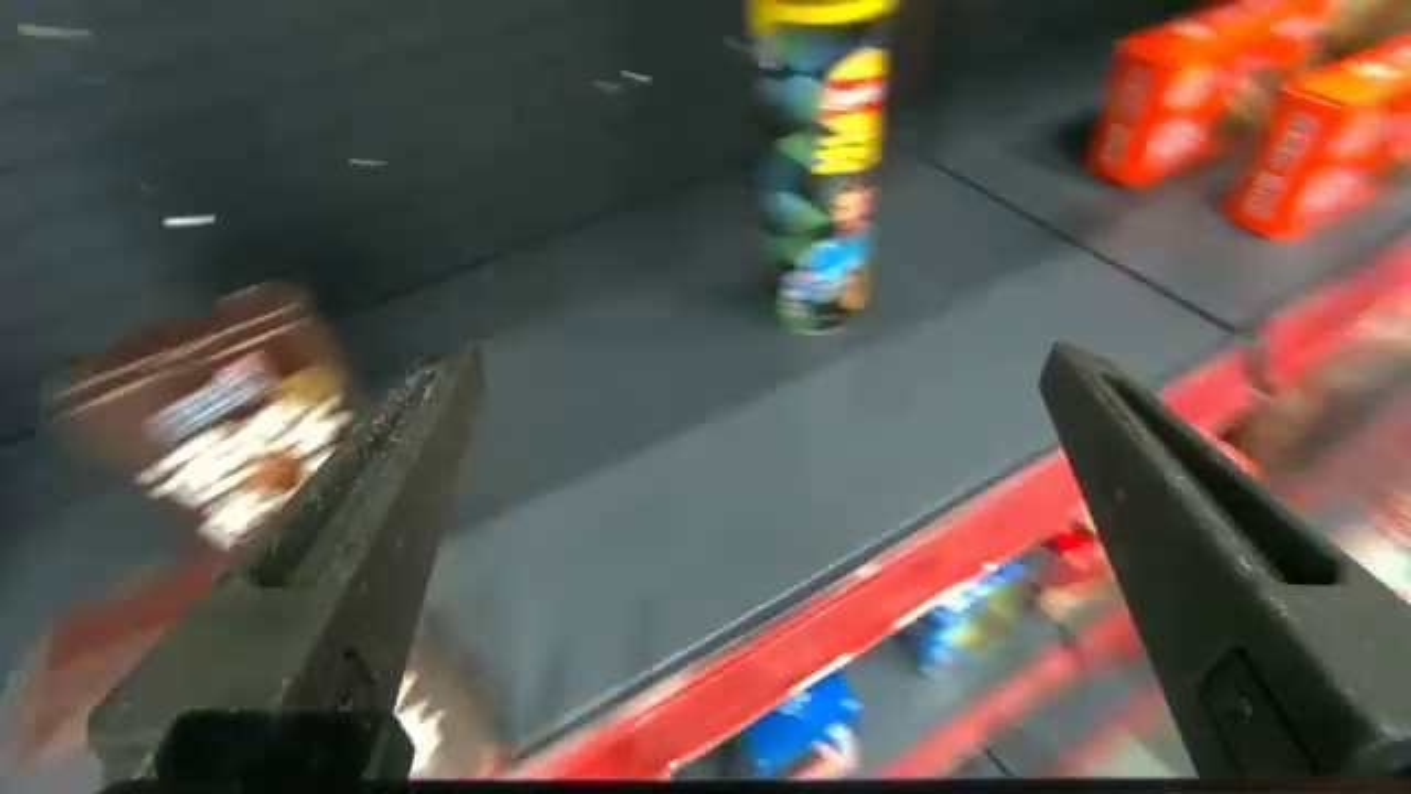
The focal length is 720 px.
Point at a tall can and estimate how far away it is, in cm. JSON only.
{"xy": [821, 36], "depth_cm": 34.3}
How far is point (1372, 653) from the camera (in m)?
0.069
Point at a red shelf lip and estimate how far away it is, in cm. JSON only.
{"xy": [693, 713], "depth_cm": 33.7}
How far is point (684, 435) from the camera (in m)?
0.428
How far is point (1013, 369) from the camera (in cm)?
45.4
